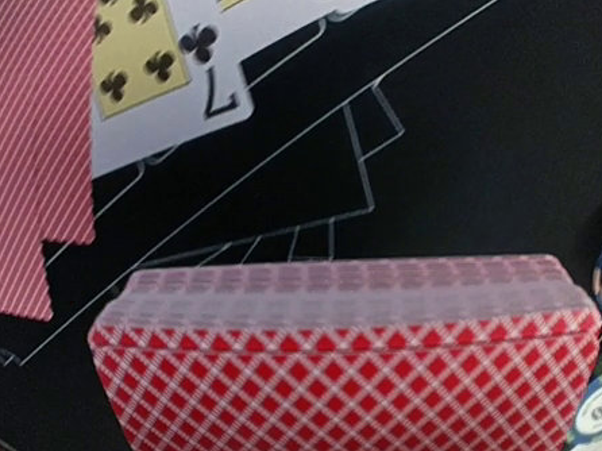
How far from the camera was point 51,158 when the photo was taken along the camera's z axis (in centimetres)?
13.7

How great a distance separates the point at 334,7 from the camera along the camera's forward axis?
4.86 inches

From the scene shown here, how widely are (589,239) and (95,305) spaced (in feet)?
0.601

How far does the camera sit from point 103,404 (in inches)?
6.60

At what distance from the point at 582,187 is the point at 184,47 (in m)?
0.141

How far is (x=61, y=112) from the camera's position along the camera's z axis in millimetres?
133

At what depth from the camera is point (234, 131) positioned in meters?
0.135

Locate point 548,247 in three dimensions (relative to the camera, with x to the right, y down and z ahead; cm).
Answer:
(8.8, 0.9, 14.6)

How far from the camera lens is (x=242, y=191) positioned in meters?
0.141

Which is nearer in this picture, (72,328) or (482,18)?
(482,18)

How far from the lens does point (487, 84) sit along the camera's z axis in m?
0.129

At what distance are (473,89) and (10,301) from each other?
0.185 meters

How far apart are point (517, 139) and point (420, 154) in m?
0.034

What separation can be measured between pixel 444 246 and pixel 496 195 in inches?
0.96

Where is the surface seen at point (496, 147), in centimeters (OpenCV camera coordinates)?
(6.3, -2.5, 13.6)

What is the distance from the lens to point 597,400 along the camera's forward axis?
0.144 meters

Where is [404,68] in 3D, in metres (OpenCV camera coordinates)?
(0.031, -0.047, 0.129)

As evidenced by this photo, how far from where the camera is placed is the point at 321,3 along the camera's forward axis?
123 mm

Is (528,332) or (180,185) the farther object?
(180,185)

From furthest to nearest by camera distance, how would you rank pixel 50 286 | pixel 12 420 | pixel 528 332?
pixel 12 420 → pixel 50 286 → pixel 528 332

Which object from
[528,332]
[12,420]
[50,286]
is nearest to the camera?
[528,332]

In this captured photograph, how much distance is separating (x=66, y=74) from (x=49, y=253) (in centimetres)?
6.2

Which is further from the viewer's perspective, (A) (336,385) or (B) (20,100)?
(B) (20,100)
